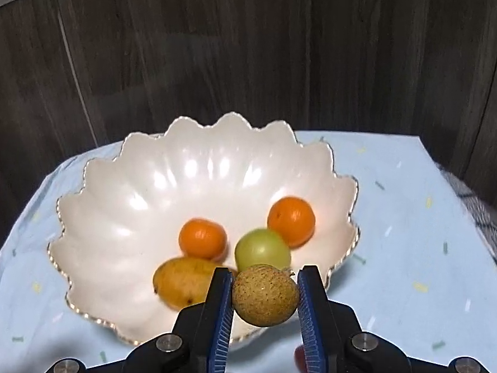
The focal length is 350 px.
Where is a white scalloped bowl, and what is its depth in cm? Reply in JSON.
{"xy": [226, 171], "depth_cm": 40.1}
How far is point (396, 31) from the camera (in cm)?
45.3
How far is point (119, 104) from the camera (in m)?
0.52
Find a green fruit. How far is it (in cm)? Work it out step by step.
Pixel: (264, 246)
Opposite edges: (235, 250), (287, 248)
Span in pixels = sqrt((287 - 235)**2 + (250 - 248)**2) = 52 px
Real span ~ 4.4 cm
Distance from the camera = focal length * real span / span in pixels = 350 * 4.4 / 52 = 29.6 cm
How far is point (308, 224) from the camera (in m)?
0.31
